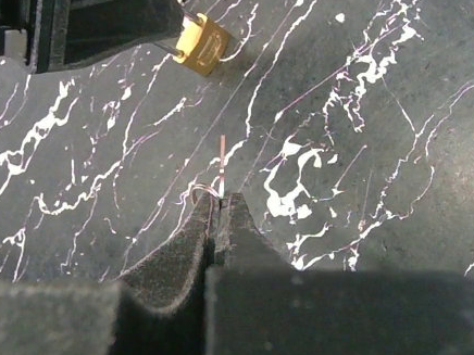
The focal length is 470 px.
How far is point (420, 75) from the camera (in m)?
0.224
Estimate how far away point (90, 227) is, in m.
0.307
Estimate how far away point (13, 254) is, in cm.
33.8
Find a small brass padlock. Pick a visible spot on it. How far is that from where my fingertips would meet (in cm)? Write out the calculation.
Where the fingertips would meet: at (221, 203), depth ≈ 14.9 cm
Small brass padlock: at (202, 43), depth ≈ 26.1 cm
Forward = object depth − fingertip depth = 26.1 − 14.9 = 11.2 cm
Right of the fingertips ≈ -1.6 cm
Down from the fingertips ≈ -7.5 cm
Total distance = √(forward² + right² + down²) = √(11.2² + (-1.6)² + (-7.5)²) = 13.6 cm
